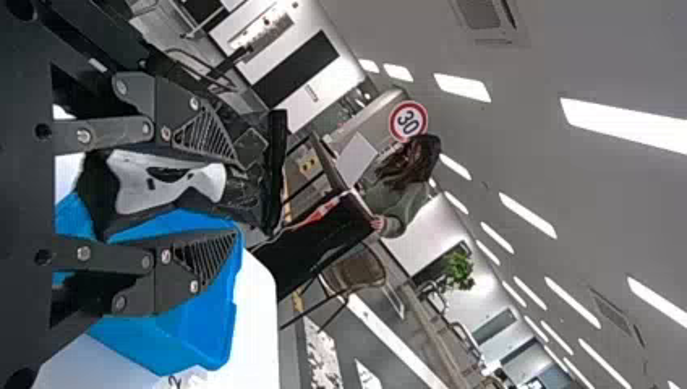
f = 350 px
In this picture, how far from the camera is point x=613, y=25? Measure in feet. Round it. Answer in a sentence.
The range from the camera to point x=613, y=25 is 7 feet.
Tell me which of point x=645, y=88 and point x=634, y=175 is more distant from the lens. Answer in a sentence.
As for point x=645, y=88 and point x=634, y=175, the farther away is point x=634, y=175.
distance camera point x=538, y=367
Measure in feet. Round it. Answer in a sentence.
Point x=538, y=367 has a depth from the camera of 22 feet.
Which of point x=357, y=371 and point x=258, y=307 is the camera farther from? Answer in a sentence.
Of point x=357, y=371 and point x=258, y=307, the one sitting further away is point x=357, y=371.
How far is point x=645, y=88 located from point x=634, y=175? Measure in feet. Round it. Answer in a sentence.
In the real scene, point x=645, y=88 and point x=634, y=175 are separated by 3 feet, point to point.
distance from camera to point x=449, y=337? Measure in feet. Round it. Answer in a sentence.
Point x=449, y=337 lies at roughly 22 feet from the camera.
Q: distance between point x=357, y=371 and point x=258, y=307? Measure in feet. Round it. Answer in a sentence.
Taking depth into account, point x=357, y=371 and point x=258, y=307 are 9 feet apart.
